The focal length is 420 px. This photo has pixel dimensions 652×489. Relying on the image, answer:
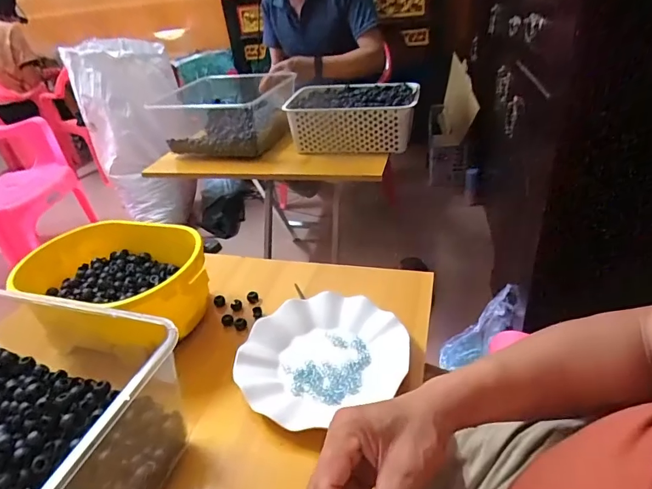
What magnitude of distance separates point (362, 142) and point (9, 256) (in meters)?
1.334

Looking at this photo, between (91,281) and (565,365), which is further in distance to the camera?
(91,281)

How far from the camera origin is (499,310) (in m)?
0.949

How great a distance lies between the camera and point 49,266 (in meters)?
0.569

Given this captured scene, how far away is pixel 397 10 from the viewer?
1.793m

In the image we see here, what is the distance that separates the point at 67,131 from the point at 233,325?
2503 mm

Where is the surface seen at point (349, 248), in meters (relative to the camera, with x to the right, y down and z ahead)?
(0.094, 0.014, 1.692)

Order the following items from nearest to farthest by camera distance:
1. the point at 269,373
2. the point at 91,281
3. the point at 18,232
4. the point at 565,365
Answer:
1. the point at 565,365
2. the point at 269,373
3. the point at 91,281
4. the point at 18,232

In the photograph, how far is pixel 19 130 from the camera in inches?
67.19

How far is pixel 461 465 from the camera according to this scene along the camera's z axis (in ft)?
1.395

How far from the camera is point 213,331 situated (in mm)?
564

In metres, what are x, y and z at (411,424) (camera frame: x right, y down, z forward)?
(0.062, 0.129, 0.309)

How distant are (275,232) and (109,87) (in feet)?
2.681

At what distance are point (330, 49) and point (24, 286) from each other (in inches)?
70.15

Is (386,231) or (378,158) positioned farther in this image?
(386,231)

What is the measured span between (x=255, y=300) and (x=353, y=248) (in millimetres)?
1126

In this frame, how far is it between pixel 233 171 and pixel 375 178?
1.110 feet

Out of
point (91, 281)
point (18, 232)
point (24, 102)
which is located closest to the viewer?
point (91, 281)

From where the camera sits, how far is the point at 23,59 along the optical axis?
2202mm

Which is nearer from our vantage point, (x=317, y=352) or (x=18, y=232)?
(x=317, y=352)

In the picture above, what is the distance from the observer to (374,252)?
5.599ft

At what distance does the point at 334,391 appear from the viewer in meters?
0.445

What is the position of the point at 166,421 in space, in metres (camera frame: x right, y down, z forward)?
(-0.148, 0.164, 0.399)
